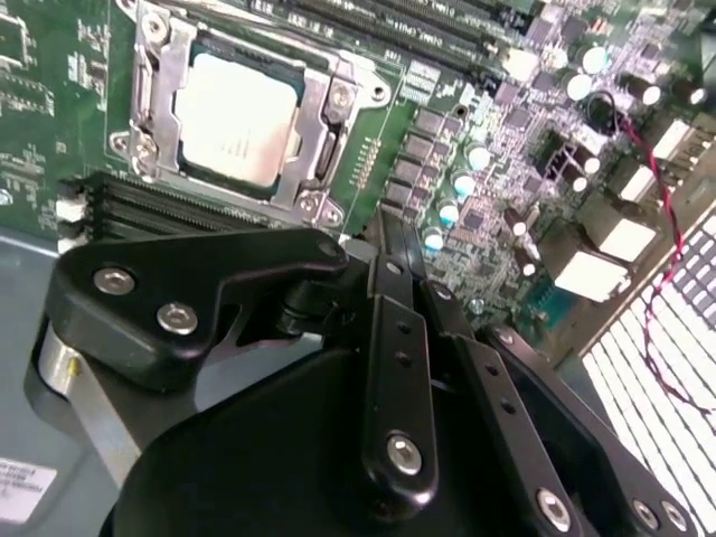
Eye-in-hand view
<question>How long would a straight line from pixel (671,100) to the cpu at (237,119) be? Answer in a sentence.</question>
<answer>It's about 16.1 cm.</answer>
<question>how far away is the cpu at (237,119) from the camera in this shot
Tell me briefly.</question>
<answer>Close to 17.0 cm.</answer>
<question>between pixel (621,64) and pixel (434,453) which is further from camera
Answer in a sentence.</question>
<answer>Pixel (621,64) is further away.</answer>
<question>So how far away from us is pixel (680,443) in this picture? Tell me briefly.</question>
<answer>Roughly 13.4 cm.</answer>
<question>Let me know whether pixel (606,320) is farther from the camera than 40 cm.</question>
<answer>no</answer>
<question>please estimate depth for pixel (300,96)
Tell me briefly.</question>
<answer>Around 16.6 cm.</answer>
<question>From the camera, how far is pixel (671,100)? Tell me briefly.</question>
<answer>16.0 cm.</answer>
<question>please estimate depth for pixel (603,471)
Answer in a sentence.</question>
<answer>It's about 8.7 cm away.</answer>
